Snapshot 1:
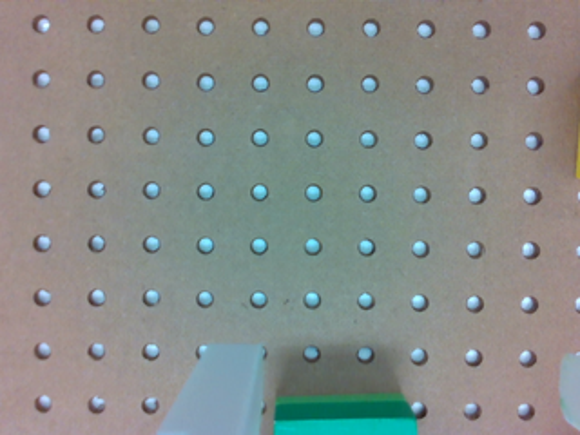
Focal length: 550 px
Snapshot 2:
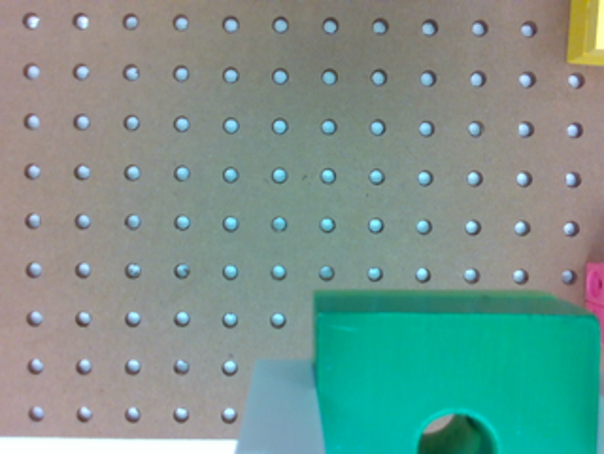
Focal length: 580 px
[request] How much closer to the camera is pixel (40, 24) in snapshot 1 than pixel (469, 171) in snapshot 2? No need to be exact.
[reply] 4 cm
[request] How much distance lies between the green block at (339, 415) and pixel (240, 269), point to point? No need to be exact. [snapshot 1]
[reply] around 8 cm
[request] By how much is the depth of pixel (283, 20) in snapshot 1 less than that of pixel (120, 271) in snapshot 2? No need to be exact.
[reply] 5 cm
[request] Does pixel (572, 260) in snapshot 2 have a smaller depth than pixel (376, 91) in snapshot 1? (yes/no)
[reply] no
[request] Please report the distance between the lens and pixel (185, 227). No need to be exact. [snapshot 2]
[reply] around 30 cm
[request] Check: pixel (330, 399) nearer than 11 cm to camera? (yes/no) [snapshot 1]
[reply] no
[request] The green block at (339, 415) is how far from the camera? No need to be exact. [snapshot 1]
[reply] around 24 cm
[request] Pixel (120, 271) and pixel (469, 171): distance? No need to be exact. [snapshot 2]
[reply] around 19 cm
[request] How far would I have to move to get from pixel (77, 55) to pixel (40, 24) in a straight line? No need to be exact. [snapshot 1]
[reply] around 2 cm
